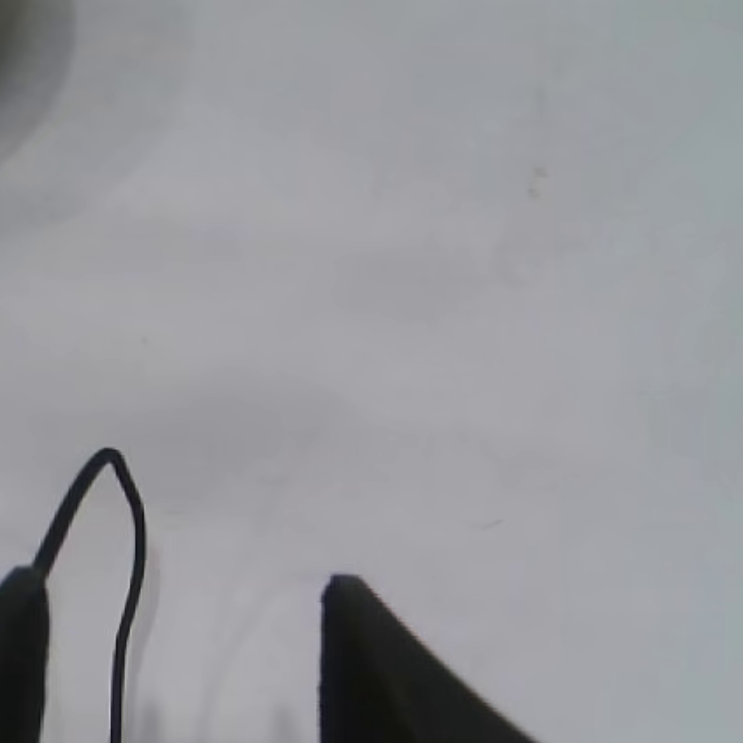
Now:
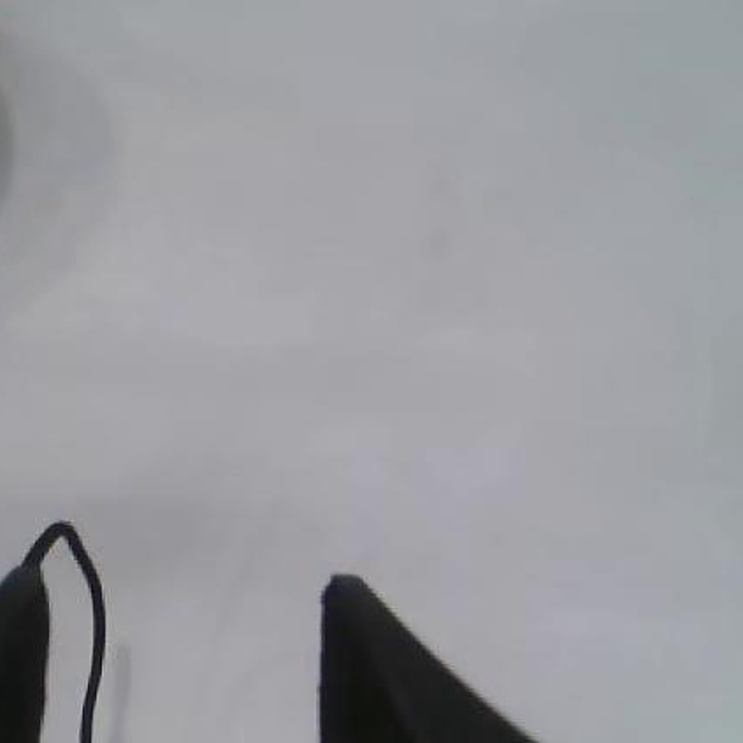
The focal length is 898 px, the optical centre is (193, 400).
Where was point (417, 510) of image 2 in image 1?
[477, 468]
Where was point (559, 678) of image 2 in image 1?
[610, 659]
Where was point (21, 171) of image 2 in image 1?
[81, 58]
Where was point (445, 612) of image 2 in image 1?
[496, 578]
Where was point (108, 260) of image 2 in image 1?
[167, 167]
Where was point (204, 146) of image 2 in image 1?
[282, 45]
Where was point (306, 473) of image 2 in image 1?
[362, 418]
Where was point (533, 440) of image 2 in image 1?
[610, 403]
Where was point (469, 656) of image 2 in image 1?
[518, 627]
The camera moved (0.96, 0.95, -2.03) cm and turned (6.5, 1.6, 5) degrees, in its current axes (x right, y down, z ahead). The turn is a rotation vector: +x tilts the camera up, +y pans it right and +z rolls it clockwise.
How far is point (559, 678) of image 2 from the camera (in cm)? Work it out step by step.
In image 1: (610, 659)
Lens distortion: small
With the camera's turn undone = (610, 659) rotated by (-6.5, -1.6, -5) degrees = (621, 731)
Disparity in x = 621 − 559 = 62 px
Pixels from centre = 621 − 193 = 428 px
Depth = (focal length × move right − pixels from centre × move ahead) / disparity = (898 × 0.96 − 428 × (-2.03)) / 62 = (862.08 − (-868.84)) / 62 = 1730.92 / 62 = 27.9 cm
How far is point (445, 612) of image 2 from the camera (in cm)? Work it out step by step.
In image 1: (496, 578)
Lens distortion: small
With the camera's turn undone = (496, 578) rotated by (-6.5, -1.6, -5) degrees = (495, 658)
Disparity in x = 495 − 445 = 50 px
Pixels from centre = 495 − 193 = 302 px
Depth = (focal length × move right − pixels from centre × move ahead) / disparity = (898 × 0.96 − 302 × (-2.03)) / 50 = (862.08 − (-613.06)) / 50 = 1475.14 / 50 = 29.5 cm
